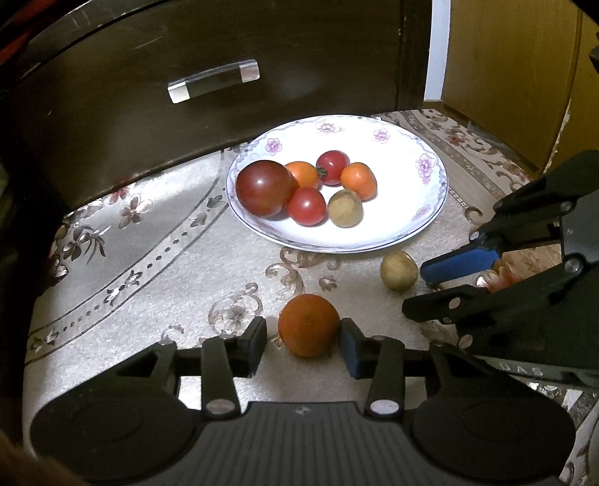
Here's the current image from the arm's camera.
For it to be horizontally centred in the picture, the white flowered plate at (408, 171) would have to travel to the left.
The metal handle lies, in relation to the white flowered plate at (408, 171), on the left side of it in the image.
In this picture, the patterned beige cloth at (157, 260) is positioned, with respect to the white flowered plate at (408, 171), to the left.
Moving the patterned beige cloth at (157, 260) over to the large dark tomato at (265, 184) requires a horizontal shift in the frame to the right.
